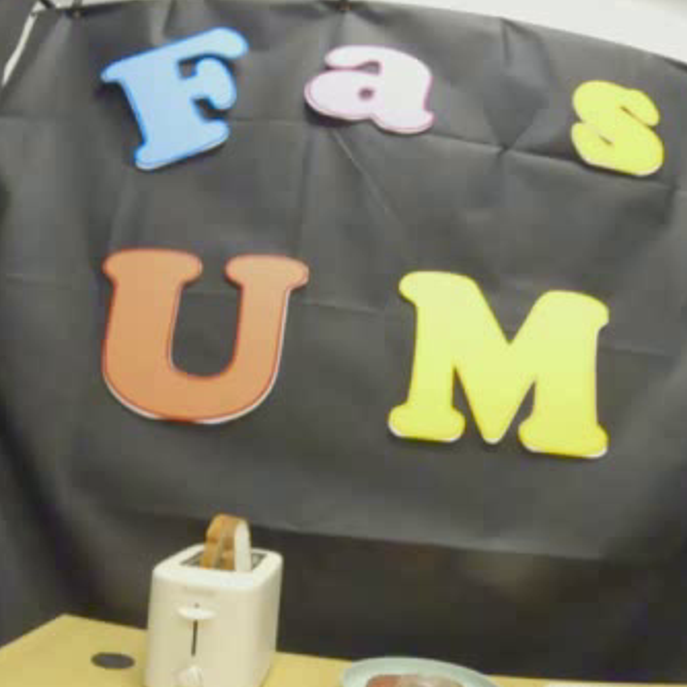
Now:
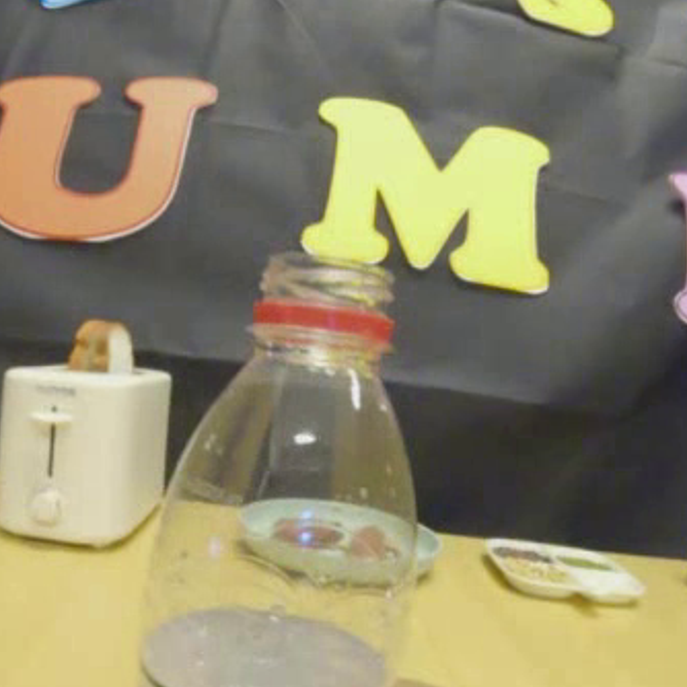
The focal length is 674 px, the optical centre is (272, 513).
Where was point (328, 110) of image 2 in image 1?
[407, 286]
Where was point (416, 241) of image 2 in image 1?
[489, 416]
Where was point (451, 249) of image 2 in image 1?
[520, 421]
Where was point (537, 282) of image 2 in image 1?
[597, 446]
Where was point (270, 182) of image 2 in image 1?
[359, 362]
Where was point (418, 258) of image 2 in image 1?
[491, 432]
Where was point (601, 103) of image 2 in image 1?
[654, 249]
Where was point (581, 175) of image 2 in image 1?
[636, 331]
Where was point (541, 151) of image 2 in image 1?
[601, 311]
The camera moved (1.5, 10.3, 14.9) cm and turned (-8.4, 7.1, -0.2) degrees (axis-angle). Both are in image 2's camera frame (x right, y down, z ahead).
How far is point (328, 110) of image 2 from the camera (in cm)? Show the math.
Match in image 1: (407, 286)
Lens distortion: too large to triangulate
Estimated depth: about 78.1 cm
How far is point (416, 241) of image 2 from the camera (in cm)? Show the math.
Match in image 1: (489, 416)
Lens distortion: too large to triangulate
Estimated depth: about 80.9 cm
